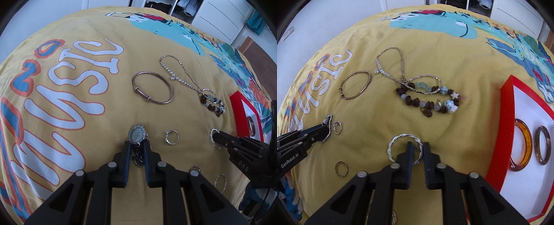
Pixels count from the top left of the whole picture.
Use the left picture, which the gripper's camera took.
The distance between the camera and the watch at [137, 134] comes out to 113 mm.
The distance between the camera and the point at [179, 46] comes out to 250 mm.
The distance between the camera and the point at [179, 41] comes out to 280 mm.
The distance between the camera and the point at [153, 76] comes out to 170 mm.
